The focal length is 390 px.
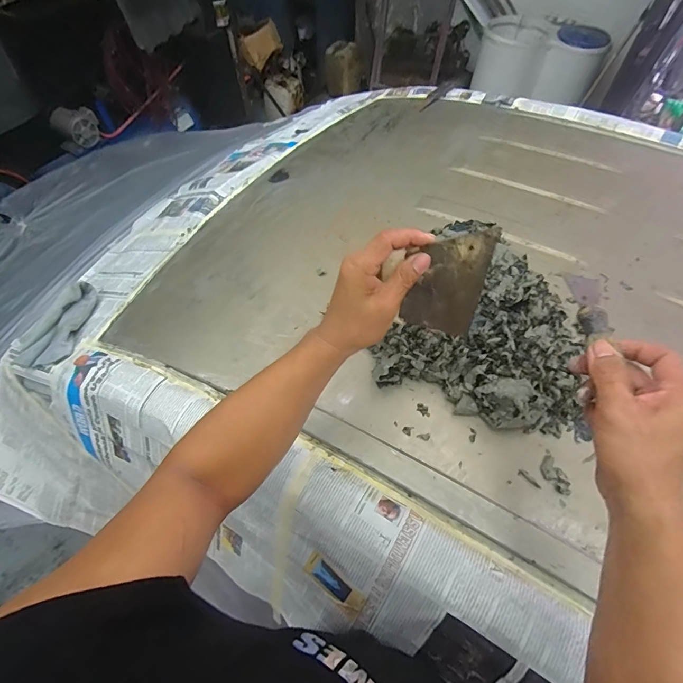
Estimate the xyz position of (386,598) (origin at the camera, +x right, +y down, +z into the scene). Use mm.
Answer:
(51, 293, 448)

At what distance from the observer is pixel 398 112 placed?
1.060m

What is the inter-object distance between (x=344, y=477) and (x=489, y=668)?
24.7 centimetres

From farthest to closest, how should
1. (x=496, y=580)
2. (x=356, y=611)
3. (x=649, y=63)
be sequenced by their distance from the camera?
(x=649, y=63)
(x=356, y=611)
(x=496, y=580)

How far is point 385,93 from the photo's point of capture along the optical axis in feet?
3.977

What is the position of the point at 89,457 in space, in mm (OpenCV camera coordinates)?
(-476, 219, 743)

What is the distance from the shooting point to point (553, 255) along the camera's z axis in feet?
2.148

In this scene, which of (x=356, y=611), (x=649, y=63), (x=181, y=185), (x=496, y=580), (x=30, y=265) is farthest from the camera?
(x=649, y=63)

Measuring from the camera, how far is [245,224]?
2.709ft

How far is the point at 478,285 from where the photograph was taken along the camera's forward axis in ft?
1.275

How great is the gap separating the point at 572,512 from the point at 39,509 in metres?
1.055

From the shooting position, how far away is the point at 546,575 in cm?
43.7

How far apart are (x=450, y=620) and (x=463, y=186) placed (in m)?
0.715

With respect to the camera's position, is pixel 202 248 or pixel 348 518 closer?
pixel 348 518

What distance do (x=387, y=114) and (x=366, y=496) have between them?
3.265ft

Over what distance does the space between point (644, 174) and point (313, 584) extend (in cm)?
95.1

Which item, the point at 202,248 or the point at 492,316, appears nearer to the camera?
the point at 492,316

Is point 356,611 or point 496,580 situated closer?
point 496,580

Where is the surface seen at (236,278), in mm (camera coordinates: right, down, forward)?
(-191, -114, 710)

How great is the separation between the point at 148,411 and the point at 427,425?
405 mm

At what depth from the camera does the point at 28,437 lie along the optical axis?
838mm

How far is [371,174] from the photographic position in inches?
32.55

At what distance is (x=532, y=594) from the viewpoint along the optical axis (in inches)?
16.48
